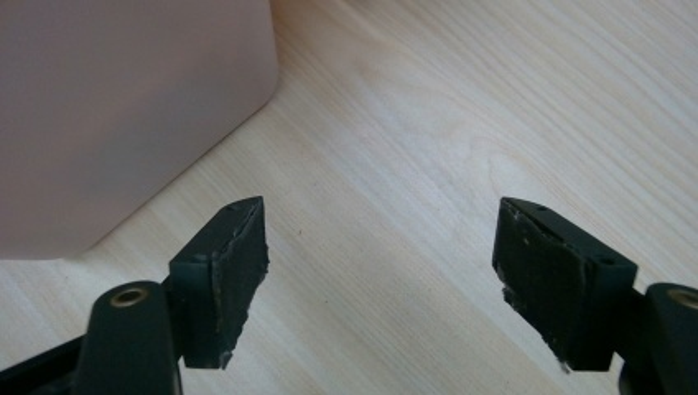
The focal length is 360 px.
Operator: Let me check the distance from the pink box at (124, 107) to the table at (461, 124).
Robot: Approximately 16.2cm.
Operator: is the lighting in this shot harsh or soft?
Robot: the lighting is fairly soft, with no harsh shadows.
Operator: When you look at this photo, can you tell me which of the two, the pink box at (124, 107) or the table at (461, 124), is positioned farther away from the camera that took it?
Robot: I'd go with the table.
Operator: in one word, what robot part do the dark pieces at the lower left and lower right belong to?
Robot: gripper
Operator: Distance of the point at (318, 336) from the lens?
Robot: Roughly 17.1cm.
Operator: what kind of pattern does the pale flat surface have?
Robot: it has a light wood grain pattern with thin streaks running diagonally.
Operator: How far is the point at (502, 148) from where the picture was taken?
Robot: 20.0cm.
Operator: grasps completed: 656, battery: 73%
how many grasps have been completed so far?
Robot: 656 grasps have been completed so far.
